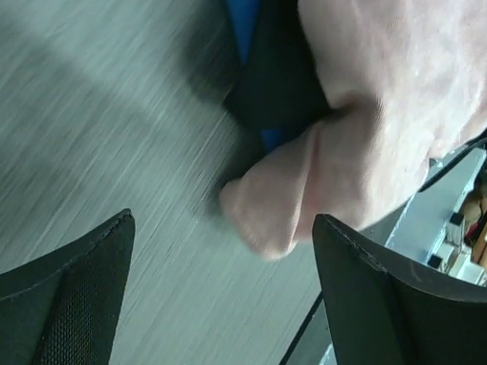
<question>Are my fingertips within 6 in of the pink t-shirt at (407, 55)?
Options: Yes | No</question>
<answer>Yes</answer>
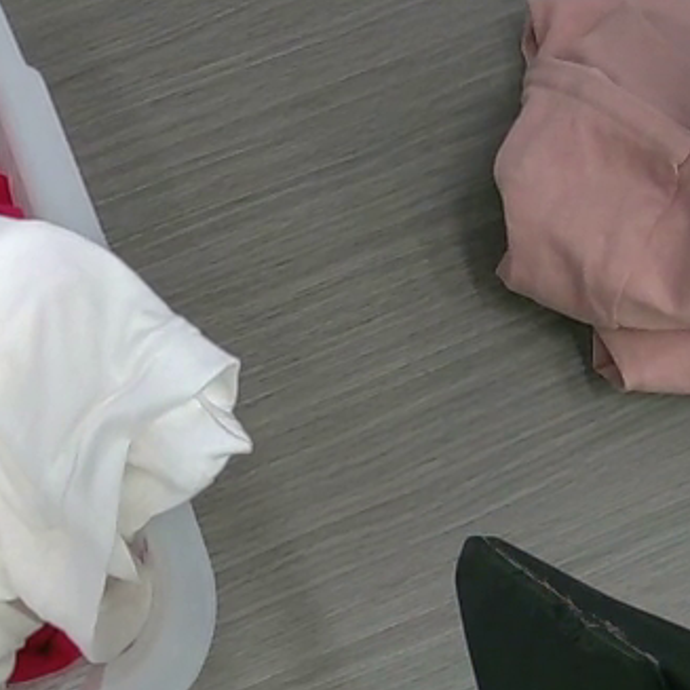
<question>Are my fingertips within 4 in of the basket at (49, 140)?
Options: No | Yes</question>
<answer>No</answer>
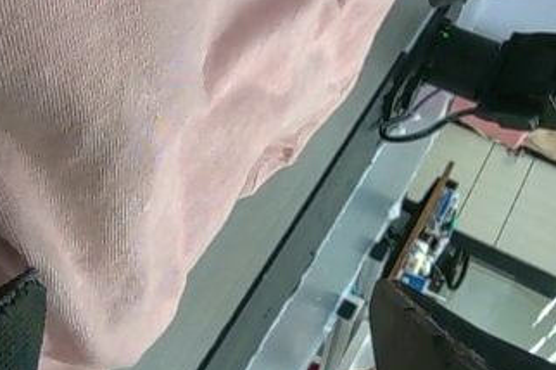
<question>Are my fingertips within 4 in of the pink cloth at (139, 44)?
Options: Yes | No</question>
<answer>Yes</answer>
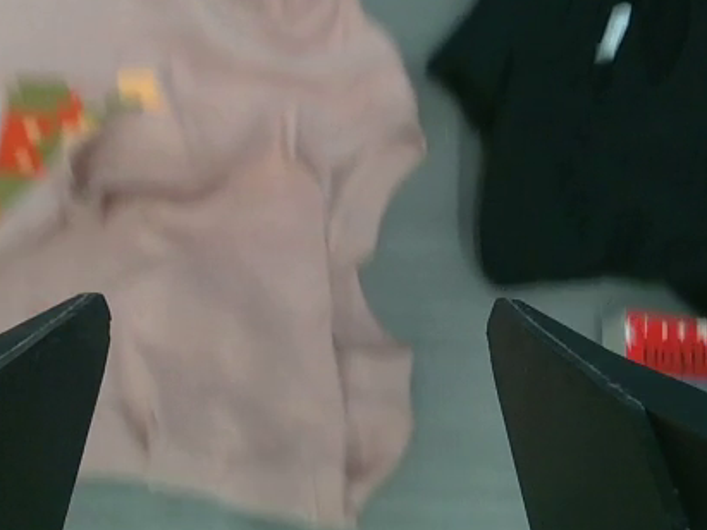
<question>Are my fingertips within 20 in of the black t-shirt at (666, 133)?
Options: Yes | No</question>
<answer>Yes</answer>
